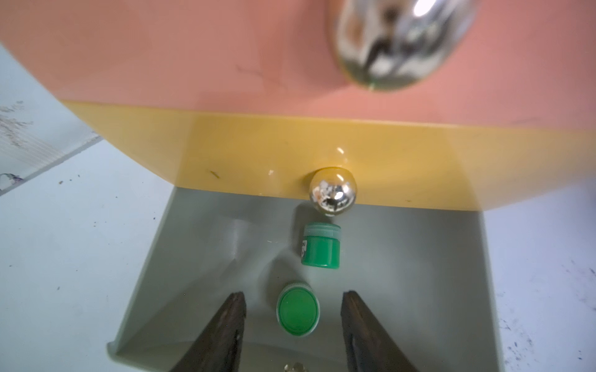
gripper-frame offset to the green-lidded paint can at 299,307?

0.004 m right, 0.070 m down, 0.044 m forward

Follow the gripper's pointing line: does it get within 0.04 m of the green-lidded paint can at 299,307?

nope

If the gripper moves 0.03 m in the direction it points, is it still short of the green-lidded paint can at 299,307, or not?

yep

